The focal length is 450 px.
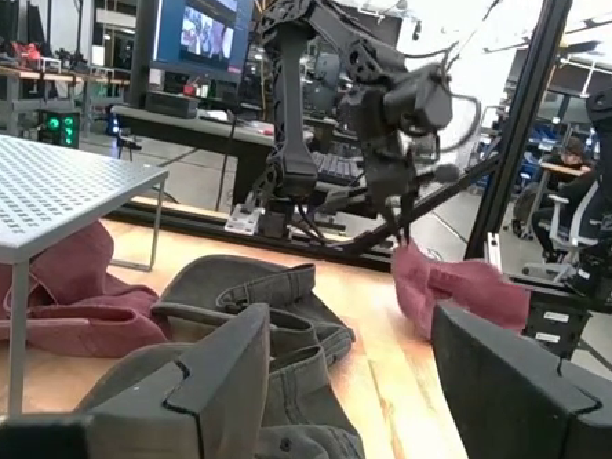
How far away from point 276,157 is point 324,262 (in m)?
0.198

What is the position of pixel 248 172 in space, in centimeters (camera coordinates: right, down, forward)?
(-14.8, -14.7, 116.9)

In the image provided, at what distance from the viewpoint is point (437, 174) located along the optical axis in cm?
58.9

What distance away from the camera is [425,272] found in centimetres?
60.0

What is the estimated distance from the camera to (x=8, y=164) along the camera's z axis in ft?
1.392

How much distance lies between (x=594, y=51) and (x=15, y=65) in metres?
5.879

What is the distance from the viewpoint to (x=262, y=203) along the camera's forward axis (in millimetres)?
784

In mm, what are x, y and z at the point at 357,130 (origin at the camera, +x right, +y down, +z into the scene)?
(67, -128, 582)

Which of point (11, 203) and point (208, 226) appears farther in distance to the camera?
point (208, 226)

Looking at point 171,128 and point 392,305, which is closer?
point 392,305

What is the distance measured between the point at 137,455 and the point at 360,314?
571 mm

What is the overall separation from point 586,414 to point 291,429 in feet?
0.988

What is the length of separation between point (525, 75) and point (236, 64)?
91.5 centimetres

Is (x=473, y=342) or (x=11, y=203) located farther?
(x=11, y=203)

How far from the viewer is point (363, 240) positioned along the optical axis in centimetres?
79.4

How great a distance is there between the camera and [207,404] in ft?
0.201

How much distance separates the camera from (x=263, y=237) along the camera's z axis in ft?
2.579

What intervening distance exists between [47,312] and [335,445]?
0.269 metres

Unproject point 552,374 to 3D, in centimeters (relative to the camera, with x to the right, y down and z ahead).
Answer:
(3.8, 2.2, 6.8)

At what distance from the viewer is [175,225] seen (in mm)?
776

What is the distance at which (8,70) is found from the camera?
13.190 ft

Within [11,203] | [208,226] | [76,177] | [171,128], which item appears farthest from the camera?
[171,128]

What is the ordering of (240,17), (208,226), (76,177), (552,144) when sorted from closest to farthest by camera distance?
(76,177), (208,226), (240,17), (552,144)
